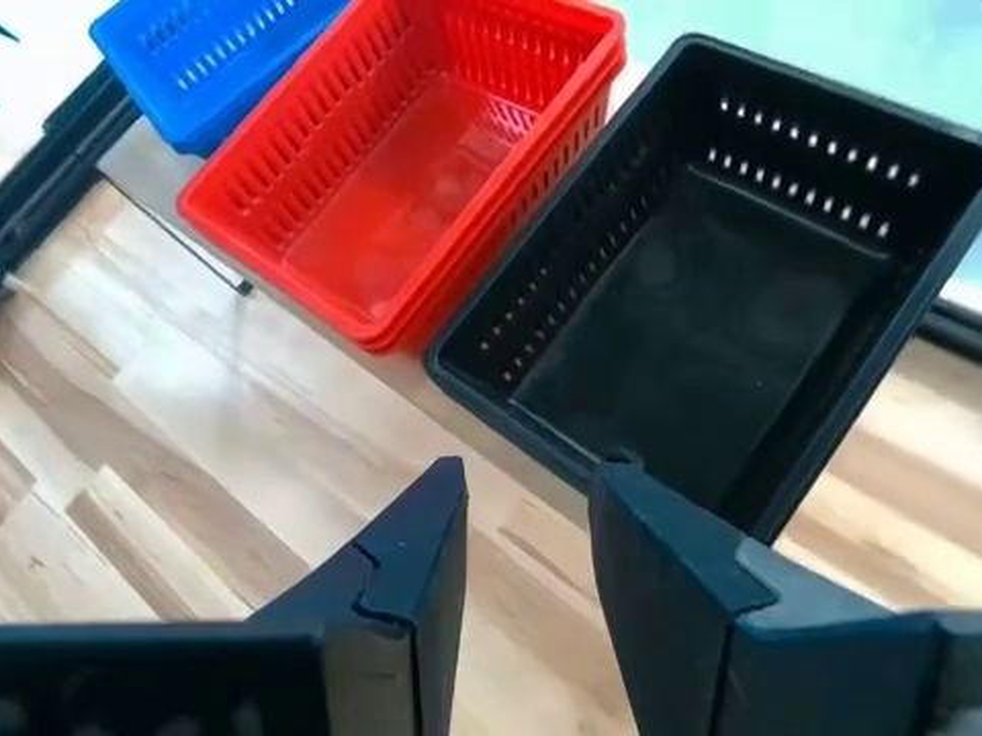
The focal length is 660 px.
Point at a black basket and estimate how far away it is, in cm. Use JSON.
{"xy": [676, 338], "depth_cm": 25.3}
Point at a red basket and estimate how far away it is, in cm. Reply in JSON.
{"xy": [377, 180], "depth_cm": 31.8}
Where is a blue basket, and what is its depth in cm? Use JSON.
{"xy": [199, 52], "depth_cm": 38.8}
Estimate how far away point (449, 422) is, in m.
0.279
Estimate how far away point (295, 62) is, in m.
0.280
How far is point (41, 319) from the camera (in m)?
0.556
